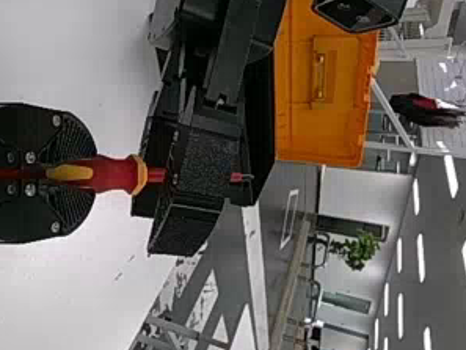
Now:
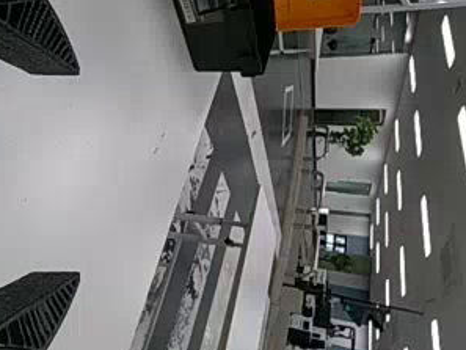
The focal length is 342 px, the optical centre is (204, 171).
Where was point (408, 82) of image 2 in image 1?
[412, 204]
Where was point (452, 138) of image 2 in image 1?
[457, 270]
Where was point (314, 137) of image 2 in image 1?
[314, 243]
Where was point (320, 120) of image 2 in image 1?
[322, 226]
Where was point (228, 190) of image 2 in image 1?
[216, 290]
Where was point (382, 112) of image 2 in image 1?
[385, 228]
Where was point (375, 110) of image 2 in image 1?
[378, 226]
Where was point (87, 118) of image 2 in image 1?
[34, 244]
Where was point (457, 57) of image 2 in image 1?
[460, 189]
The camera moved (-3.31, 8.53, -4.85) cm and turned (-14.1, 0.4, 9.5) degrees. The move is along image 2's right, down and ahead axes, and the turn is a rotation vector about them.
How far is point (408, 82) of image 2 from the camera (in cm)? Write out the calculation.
In image 1: (412, 204)
Lens distortion: small
Corrected for the turn = (412, 204) rotated by (14.1, -0.4, -9.5) degrees = (408, 84)
Disparity in y = 84 - 82 = 2 px, too small to triangulate
Depth ~ 794.3 cm
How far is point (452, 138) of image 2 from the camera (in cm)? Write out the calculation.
In image 1: (457, 270)
Lens distortion: small
Corrected for the turn = (457, 270) rotated by (14.1, -0.4, -9.5) degrees = (453, 142)
Disparity in y = 142 - 138 = 4 px, too small to triangulate
Depth ~ 548.9 cm
